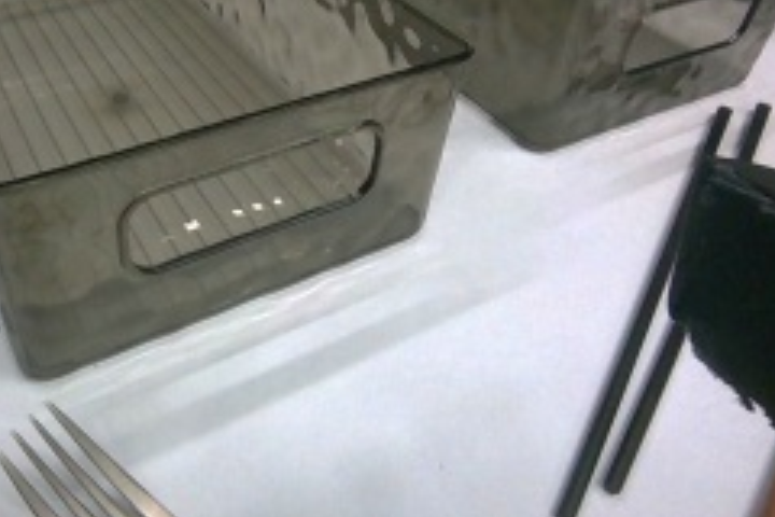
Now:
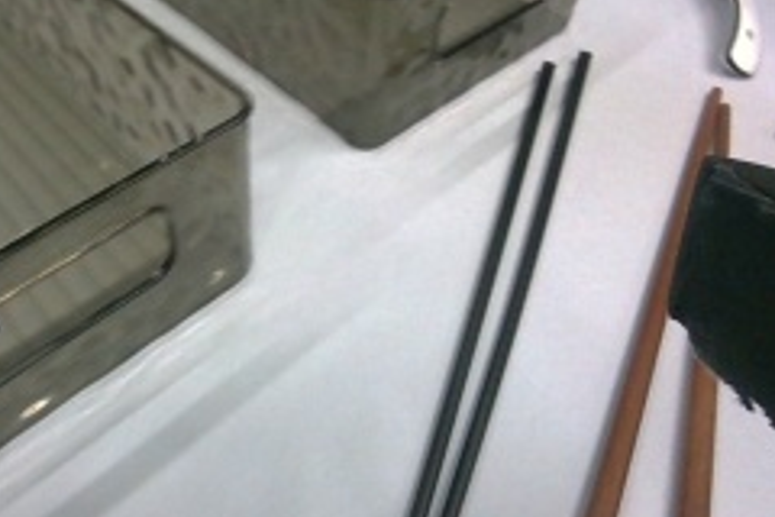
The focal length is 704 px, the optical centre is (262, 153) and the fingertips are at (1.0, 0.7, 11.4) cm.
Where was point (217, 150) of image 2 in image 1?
[436, 83]
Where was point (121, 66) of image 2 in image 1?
[323, 30]
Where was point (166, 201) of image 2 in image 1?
[382, 119]
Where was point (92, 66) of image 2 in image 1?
[289, 33]
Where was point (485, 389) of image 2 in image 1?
[657, 370]
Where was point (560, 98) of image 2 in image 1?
[736, 140]
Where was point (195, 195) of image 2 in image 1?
[407, 123]
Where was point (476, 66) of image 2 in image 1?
[651, 96]
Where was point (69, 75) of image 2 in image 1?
[259, 46]
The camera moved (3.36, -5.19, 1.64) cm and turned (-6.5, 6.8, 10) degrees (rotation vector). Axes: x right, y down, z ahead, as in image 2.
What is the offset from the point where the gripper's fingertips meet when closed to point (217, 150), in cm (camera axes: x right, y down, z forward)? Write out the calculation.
Match in image 1: (436, 83)
Lens distortion: small
Without the rotation = (436, 83) rotated by (6.5, -6.8, -10) degrees = (331, -18)
Parallax in y = -18 - 150 = -168 px
Pixels from centre = -18 - 153 = -171 px
Depth = (focal length * move down - pixels from centre * move ahead) / parallax = (704 * (-5.19) - (-171) * 1.64) / (-168) = (-3653.76 - (-280.44)) / (-168) = -3373.32 / (-168) = 20.1 cm
Right of the camera = (x - centre x) * depth / focal length = (217 - 262) * 20.1 / 704 = -1.3 cm
Down from the camera = (y - centre y) * depth / focal length = (150 - 153) * 20.1 / 704 = -0.1 cm
From the fingertips = (right, down, depth) - fingertips = (-1.3, -0.1, 20.1) - (1.0, 0.7, 11.4) = (-2.3, -0.8, 8.7) cm
Between the fingers? no
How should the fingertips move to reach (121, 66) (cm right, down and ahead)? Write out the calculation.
Match in image 1: (323, 30)
Lens distortion: small
Without the rotation = (323, 30) rotated by (6.5, -6.8, -10) degrees = (210, -55)
Parallax in y = -55 - 66 = -121 px
Pixels from centre = -55 - 153 = -208 px
Depth = (focal length * move down - pixels from centre * move ahead) / parallax = (704 * (-5.19) - (-208) * 1.64) / (-121) = (-3653.76 - (-341.12)) / (-121) = -3312.64 / (-121) = 27.4 cm
Right of the camera = (x - centre x) * depth / focal length = (121 - 262) * 27.4 / 704 = -5.5 cm
Down from the camera = (y - centre y) * depth / focal length = (66 - 153) * 27.4 / 704 = -3.4 cm
From the fingertips = (right, down, depth) - fingertips = (-5.5, -3.4, 27.4) - (1.0, 0.7, 11.4) = (-6.5, -4.1, 16.0) cm
Between the fingers? no
